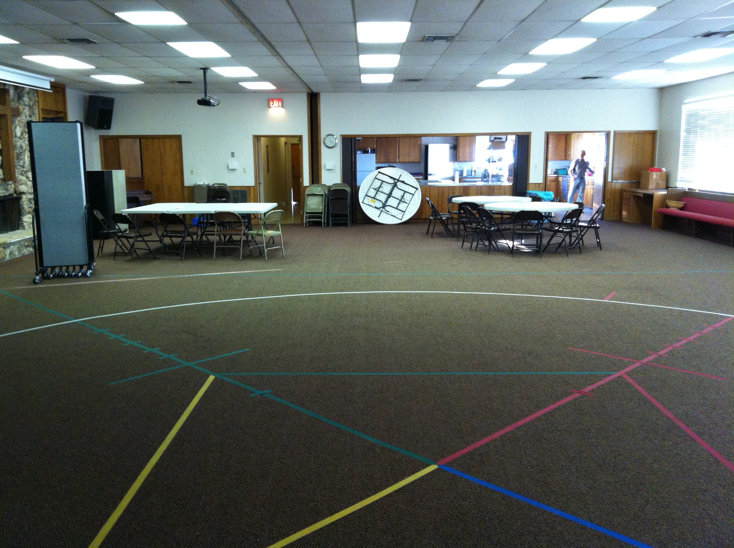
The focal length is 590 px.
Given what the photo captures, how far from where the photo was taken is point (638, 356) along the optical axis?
445 cm

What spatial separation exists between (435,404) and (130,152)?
13093 mm

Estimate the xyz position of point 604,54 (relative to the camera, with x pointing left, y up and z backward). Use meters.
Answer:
(-3.88, 3.58, -9.56)

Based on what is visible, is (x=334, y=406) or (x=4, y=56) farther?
(x=4, y=56)

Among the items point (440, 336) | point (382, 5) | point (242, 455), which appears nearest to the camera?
point (242, 455)

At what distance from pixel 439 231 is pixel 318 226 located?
2996 millimetres

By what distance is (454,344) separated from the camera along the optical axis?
477 centimetres

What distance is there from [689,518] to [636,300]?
4061 mm

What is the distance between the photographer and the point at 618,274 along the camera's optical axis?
24.7 feet

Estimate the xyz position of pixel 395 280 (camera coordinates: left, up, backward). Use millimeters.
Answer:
(-351, -79, -7312)

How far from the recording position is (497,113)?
14211mm

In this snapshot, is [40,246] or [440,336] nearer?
[440,336]

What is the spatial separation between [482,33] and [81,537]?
7.59 meters

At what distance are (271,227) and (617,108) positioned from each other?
8.79 m

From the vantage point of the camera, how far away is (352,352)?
4.59m

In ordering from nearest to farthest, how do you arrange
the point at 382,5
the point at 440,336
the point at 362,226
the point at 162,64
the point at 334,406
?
the point at 334,406, the point at 440,336, the point at 382,5, the point at 162,64, the point at 362,226

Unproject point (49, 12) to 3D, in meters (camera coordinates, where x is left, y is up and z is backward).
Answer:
(3.70, 3.05, -6.84)

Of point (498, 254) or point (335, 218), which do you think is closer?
point (498, 254)

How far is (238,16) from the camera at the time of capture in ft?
23.0

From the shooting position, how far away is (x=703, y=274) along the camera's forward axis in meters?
7.58

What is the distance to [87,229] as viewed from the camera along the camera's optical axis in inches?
296

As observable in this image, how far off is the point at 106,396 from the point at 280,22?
5.32 meters

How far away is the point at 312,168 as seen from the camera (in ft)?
47.8
